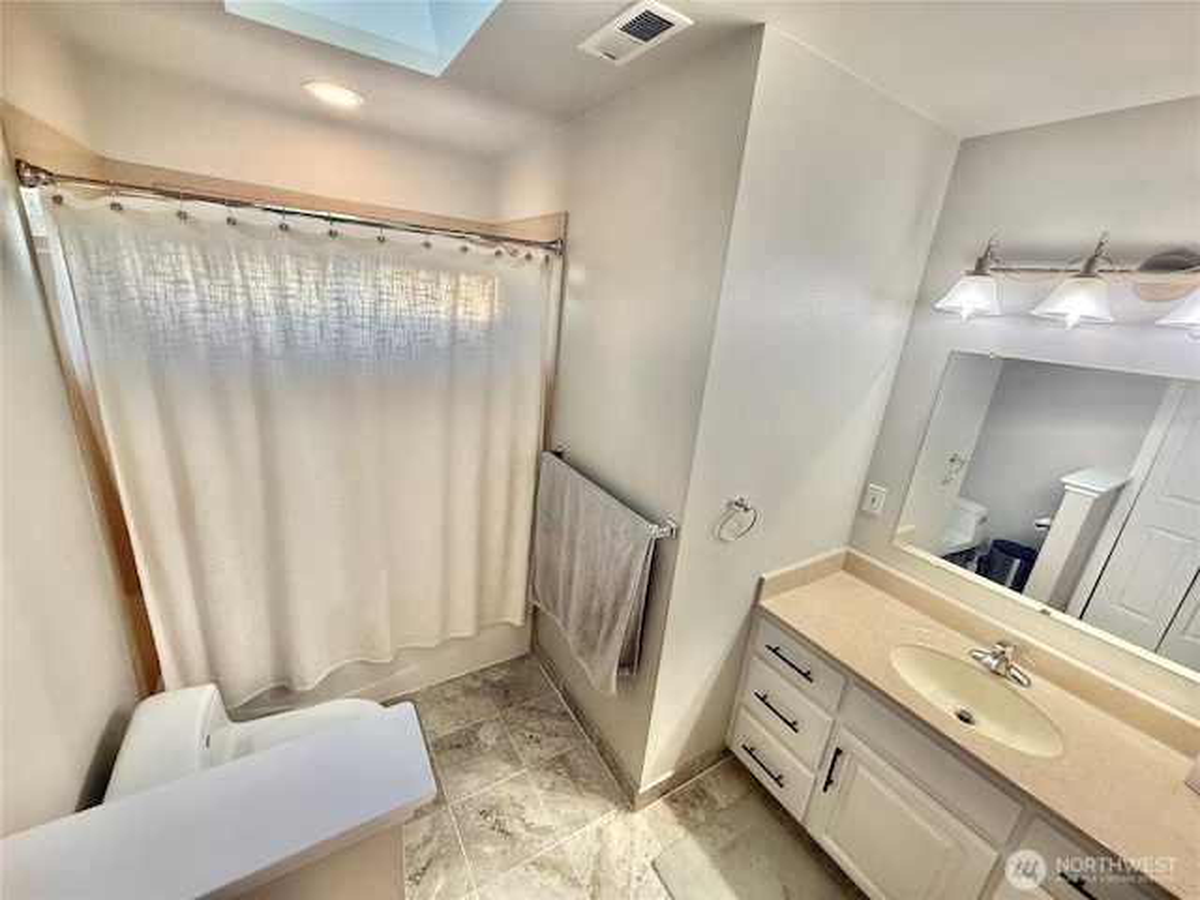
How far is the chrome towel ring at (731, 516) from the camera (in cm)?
141.4
